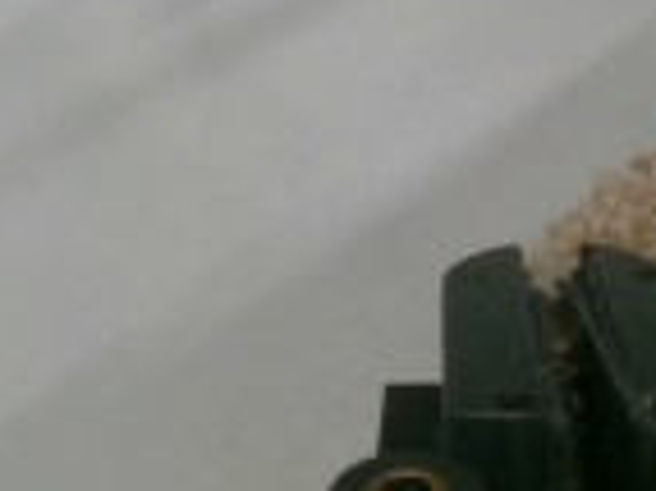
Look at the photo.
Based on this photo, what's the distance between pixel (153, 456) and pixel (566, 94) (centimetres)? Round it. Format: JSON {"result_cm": 10}
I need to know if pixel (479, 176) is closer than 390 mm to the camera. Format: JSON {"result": true}
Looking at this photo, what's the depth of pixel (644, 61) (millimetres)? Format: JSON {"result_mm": 200}
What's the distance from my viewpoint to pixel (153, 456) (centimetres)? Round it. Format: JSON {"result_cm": 15}
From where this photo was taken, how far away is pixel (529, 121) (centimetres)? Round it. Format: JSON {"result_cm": 19}
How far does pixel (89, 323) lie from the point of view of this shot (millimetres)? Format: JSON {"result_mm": 161}
